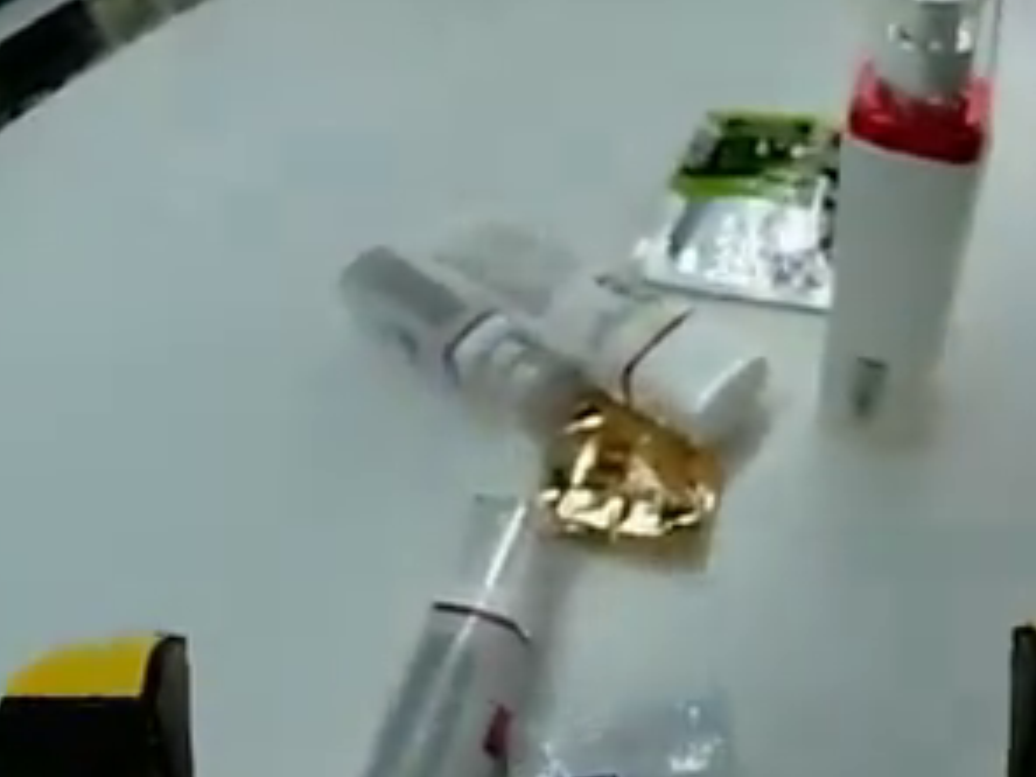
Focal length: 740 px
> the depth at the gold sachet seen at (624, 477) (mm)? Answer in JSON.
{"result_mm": 252}
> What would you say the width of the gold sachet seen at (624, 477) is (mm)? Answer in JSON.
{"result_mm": 63}
